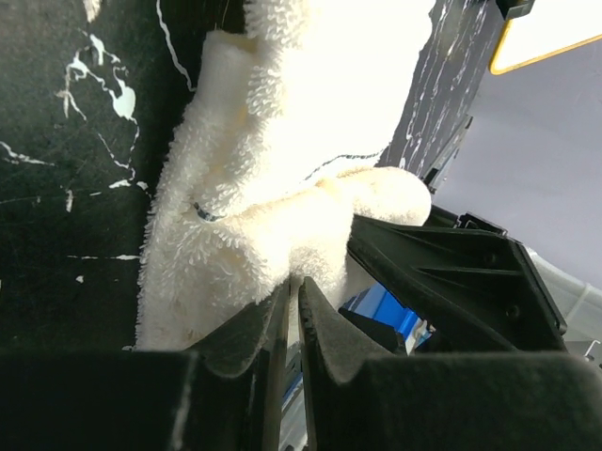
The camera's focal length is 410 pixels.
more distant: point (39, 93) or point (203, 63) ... Point (203, 63).
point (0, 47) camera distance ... 6.1 centimeters.
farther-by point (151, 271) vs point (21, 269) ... 3.2 centimeters.
